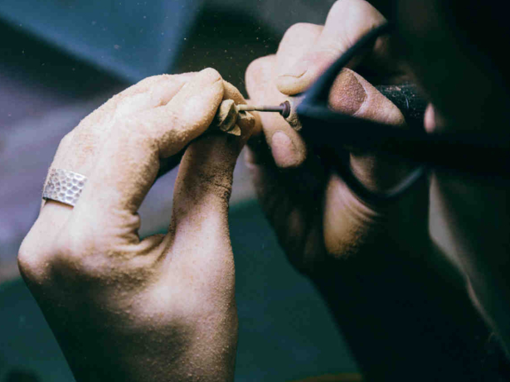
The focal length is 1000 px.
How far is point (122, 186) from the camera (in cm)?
35.1
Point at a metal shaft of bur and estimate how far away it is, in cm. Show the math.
Pixel: (266, 108)
Endpoints: (236, 107), (289, 108)
Apparent span = sqrt((289 - 236)**2 + (108 - 107)**2) = 53 px
Real span ~ 2.0 cm
Depth = focal length * real span / apparent span = 1000 * 2.0 / 53 = 37.7 cm
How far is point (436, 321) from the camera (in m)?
0.423
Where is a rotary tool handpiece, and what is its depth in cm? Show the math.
Pixel: (391, 93)
Endpoints: (240, 109), (425, 101)
Apparent span = sqrt((425 - 240)**2 + (109 - 101)**2) = 185 px
Real span ~ 7.1 cm
Depth = focal length * real span / apparent span = 1000 * 7.1 / 185 = 38.4 cm
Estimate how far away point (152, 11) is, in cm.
39.6
